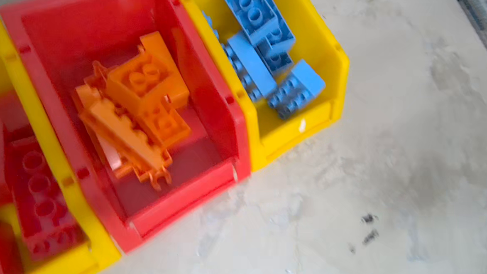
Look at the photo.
Report the depth value at the blue lego at 302,86. Use millimetres. -> 255 millimetres
I'm curious how wide the blue lego at 302,86 is. Use millimetres. -> 31 millimetres
please estimate depth for the blue brick at 255,77
Use millimetres. -> 275 millimetres
